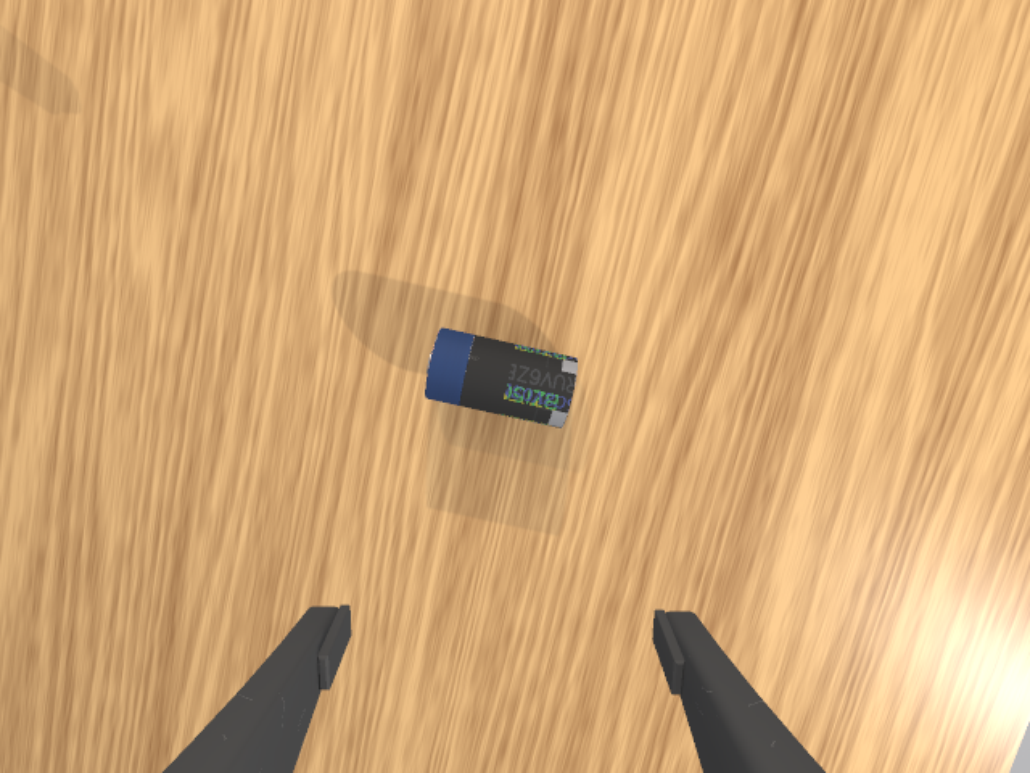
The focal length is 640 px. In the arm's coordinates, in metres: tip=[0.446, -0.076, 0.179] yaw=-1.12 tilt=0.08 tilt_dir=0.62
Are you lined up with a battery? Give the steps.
Battery: pixel (501, 377)
Spot straight below the gripper: (509, 469)
Gap right in the picture ≈ -0.003 m
Gap up in the picture ≈ 0.040 m
Picture right, in the arm's axes = (cos(yaw), sin(yaw)) = (cos(-1.12), sin(-1.12)) = (0.436, -0.900)
Picture up, in the arm's axes = (-sin(yaw), cos(yaw)) = (0.900, 0.436)
Move = gap right × picture right + gap up × picture up = -0.003 × (0.436, -0.900) + 0.040 × (0.900, 0.436) = (0.035, 0.020) m
New position = tip + move = (0.446, -0.076) + (0.035, 0.020) = (0.481, -0.056) m
Distance to move = √(0.035² + 0.020²) = 0.040 m
Lined up (within 0.02 m)? 0.040 ≥ 0.02, so no
